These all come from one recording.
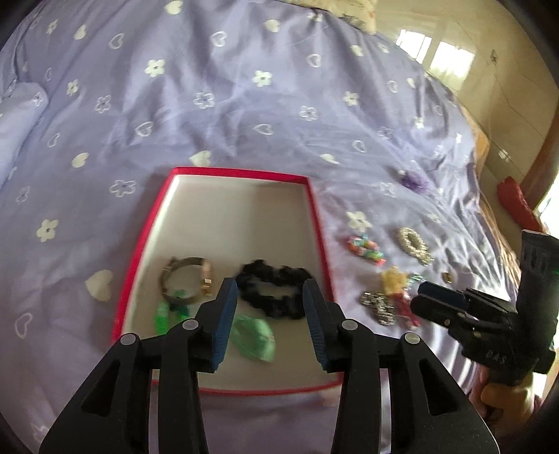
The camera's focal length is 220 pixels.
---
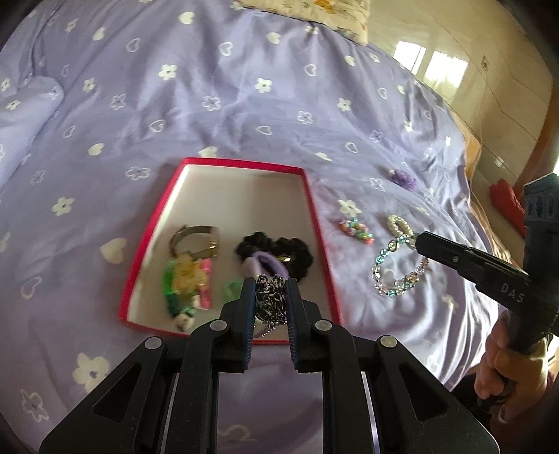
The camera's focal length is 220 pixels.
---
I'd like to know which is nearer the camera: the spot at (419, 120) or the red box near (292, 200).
the red box near (292, 200)
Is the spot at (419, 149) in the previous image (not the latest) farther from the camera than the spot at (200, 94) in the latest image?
yes
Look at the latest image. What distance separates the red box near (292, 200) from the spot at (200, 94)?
0.345 m
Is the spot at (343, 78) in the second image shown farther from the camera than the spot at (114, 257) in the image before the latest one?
yes
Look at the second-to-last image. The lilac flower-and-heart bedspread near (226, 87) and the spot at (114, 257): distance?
0.396 m
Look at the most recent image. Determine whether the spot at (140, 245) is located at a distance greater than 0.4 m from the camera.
no
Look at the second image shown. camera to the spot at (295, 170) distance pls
0.368 m
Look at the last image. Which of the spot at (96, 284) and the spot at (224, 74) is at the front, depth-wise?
the spot at (96, 284)
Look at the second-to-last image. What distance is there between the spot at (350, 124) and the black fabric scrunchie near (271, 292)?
0.488 m
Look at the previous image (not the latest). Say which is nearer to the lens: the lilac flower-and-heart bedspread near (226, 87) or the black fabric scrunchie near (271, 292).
the black fabric scrunchie
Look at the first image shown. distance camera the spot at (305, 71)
0.419 m
